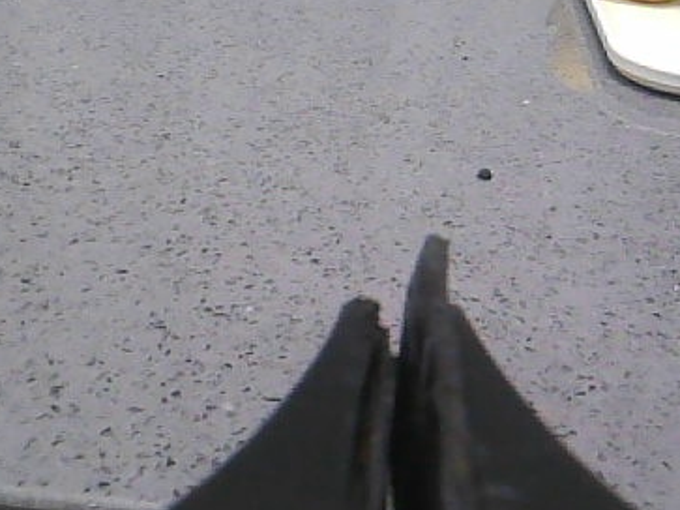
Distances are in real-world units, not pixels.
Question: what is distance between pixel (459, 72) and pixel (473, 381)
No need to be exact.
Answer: Around 34 cm, point to point.

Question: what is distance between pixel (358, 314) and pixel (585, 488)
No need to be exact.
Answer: Around 5 cm, point to point.

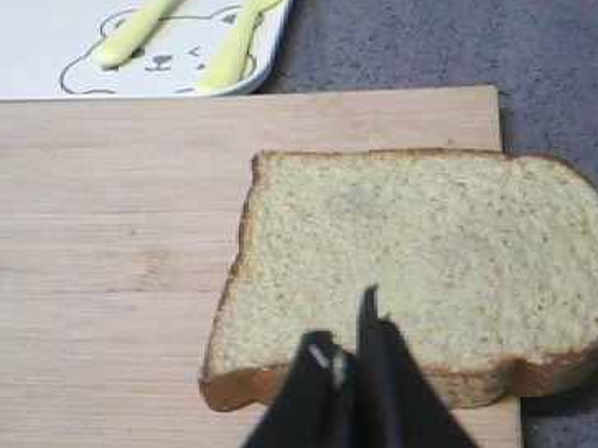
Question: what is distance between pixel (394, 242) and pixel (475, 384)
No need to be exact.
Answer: Around 6 cm, point to point.

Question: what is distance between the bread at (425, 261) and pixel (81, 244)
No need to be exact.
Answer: Around 15 cm, point to point.

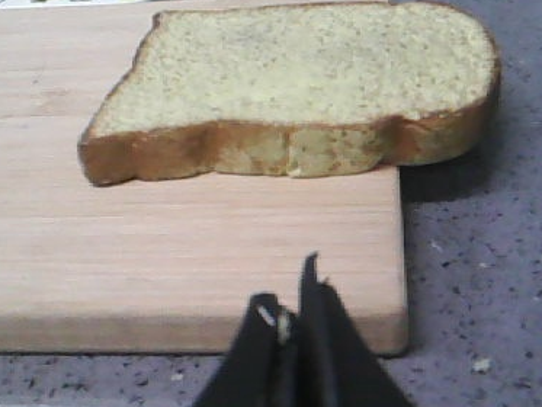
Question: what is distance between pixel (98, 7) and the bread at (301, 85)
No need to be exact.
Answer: Around 18 cm, point to point.

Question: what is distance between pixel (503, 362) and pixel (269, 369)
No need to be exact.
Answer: Around 12 cm, point to point.

